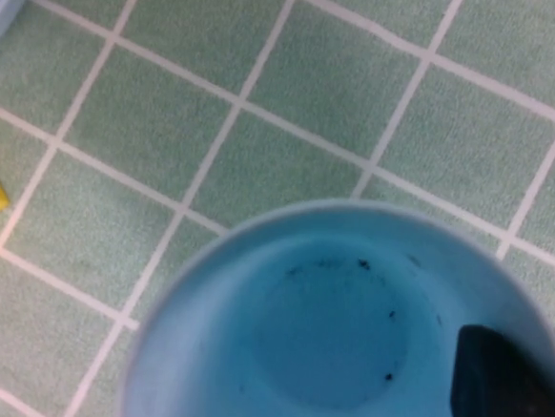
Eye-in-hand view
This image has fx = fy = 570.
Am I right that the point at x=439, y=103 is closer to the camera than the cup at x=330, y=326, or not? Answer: No
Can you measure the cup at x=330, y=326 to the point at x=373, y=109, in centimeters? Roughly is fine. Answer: It's about 8 cm.
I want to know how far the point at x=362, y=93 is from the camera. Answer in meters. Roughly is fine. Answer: It's about 0.21 m away.
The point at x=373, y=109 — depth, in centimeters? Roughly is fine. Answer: I'd estimate 21 cm.
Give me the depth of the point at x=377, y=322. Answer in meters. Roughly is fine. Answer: I'd say 0.18 m.
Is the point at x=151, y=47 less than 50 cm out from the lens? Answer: Yes
